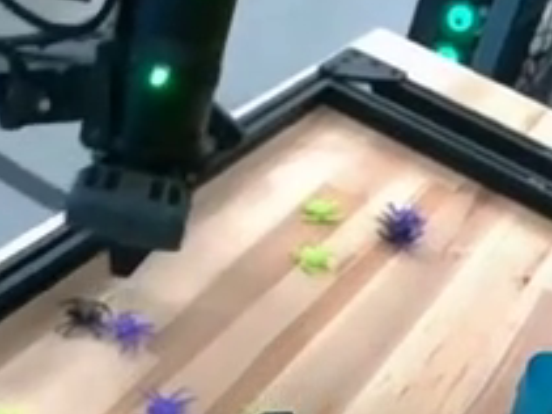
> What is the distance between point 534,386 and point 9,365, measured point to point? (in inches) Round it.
About 11 in.
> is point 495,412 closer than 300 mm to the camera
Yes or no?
No
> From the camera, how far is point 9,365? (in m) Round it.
Around 0.46 m.
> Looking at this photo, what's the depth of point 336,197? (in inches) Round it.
25 in or so.
